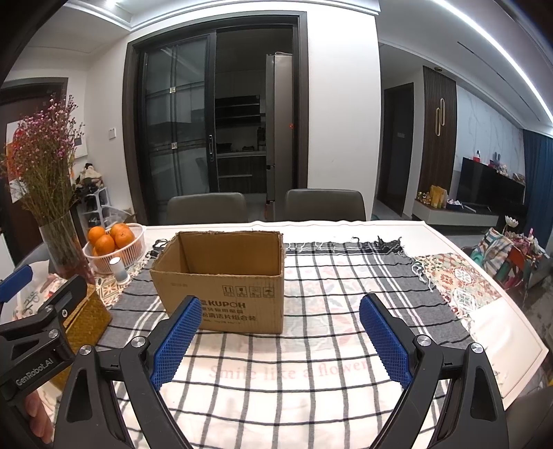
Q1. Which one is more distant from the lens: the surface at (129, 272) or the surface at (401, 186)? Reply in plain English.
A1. It's the surface at (401, 186).

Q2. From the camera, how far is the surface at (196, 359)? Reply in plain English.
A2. It's roughly 32.2 centimetres from the lens.

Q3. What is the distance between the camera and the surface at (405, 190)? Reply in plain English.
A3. Roughly 275.7 centimetres.

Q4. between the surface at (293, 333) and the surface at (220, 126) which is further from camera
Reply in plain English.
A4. I think the surface at (220, 126).

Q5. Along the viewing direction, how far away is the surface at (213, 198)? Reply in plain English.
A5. Approximately 85.8 centimetres.

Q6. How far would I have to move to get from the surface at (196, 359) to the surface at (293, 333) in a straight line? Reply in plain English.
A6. ~19.2 centimetres

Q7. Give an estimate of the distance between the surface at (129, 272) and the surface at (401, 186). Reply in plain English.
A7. Approximately 343.2 centimetres.

